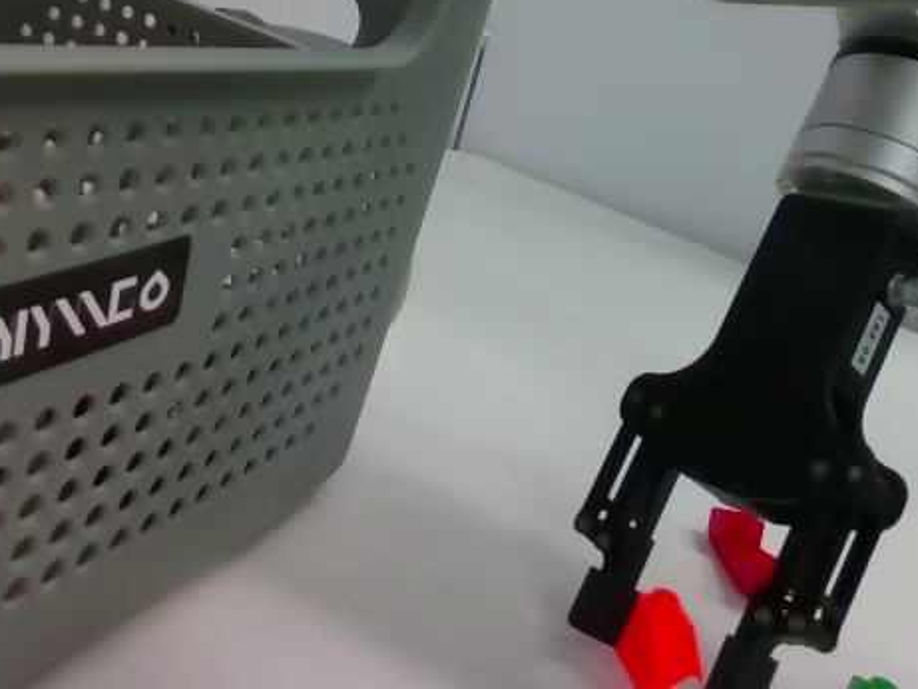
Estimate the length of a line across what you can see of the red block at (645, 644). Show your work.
Actual span ≈ 2.3 cm
Edge pixels: (618, 654), (691, 629)
Apparent span = √((691 − 618)² + (654 − 629)²) = 77 px
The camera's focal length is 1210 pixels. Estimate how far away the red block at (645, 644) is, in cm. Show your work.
Distance = focal length × actual span / apparent span = 1210 × 2.3 / 77 = 36.1 cm
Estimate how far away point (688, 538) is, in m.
0.455
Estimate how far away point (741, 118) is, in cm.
87.4
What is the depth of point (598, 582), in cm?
36.2
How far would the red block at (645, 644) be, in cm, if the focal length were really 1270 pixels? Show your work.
Distance = focal length × actual span / apparent span = 1270 × 2.3 / 77 = 37.9 cm
